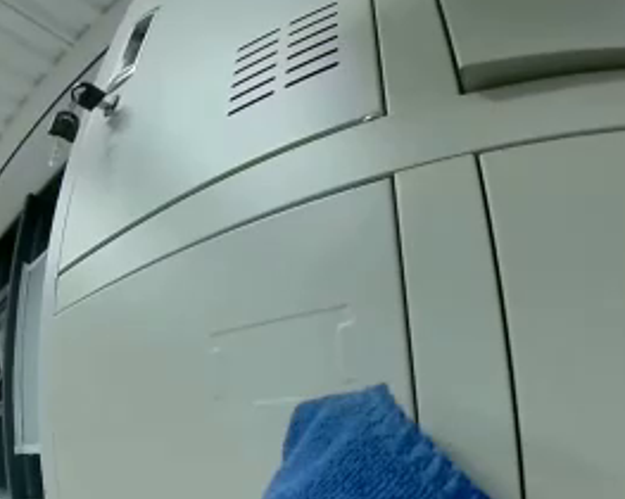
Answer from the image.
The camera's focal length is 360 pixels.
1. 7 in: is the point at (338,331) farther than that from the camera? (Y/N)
N.
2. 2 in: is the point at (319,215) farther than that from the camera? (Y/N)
Y.
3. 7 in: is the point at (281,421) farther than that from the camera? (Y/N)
N.
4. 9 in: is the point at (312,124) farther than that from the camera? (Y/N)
N.
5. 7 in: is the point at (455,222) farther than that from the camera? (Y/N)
N.
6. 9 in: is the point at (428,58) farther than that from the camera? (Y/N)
N.
